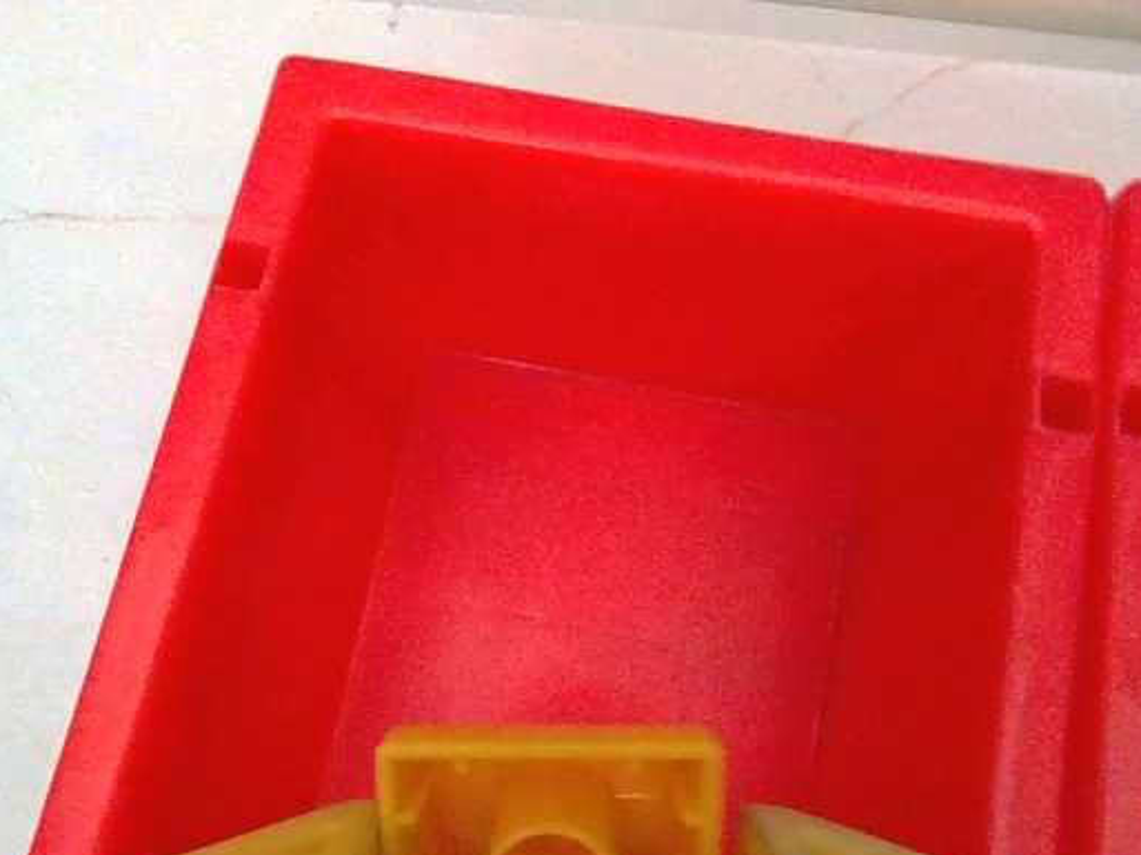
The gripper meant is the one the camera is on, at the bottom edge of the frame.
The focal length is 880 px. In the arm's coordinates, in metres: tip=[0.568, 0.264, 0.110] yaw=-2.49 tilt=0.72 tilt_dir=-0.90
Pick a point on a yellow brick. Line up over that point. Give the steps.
Yellow brick: at (551, 853)
Spot straight below the gripper: (570, 845)
Offset right in the picture ~ -0.001 m
Offset up in the picture ~ 0.000 m
Picture right, in the arm's axes = (cos(yaw), sin(yaw)) = (cos(-2.49), sin(-2.49)) = (-0.795, -0.606)
Picture up, in the arm's axes = (-sin(yaw), cos(yaw)) = (0.606, -0.795)
Move = offset right * picture right + offset up * picture up = -0.001 * (-0.795, -0.606) + 0.000 * (0.606, -0.795) = (0.001, 0.001) m
New position = tip + move = (0.568, 0.264) + (0.001, 0.001) = (0.569, 0.265) m
Length of the move = sqrt(0.001**2 + 0.001**2) = 0.001 m
Lined up already (within 0.02 m)? 0.001 < 0.02, so yes
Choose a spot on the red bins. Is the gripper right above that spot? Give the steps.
Red bins: at (298, 334)
Spot straight below the gripper: (570, 845)
Offset right in the picture ~ -0.040 m
Offset up in the picture ~ 0.068 m
Picture right, in the arm's axes = (cos(yaw), sin(yaw)) = (cos(-2.49), sin(-2.49)) = (-0.795, -0.606)
Picture up, in the arm's axes = (-sin(yaw), cos(yaw)) = (0.606, -0.795)
Move = offset right * picture right + offset up * picture up = -0.040 * (-0.795, -0.606) + 0.068 * (0.606, -0.795) = (0.073, -0.030) m
New position = tip + move = (0.568, 0.264) + (0.073, -0.030) = (0.641, 0.234) m
Length of the move = sqrt(0.073**2 + (-0.030)**2) = 0.079 m
Lined up (within 0.02 m)? 0.079 >= 0.02, so no
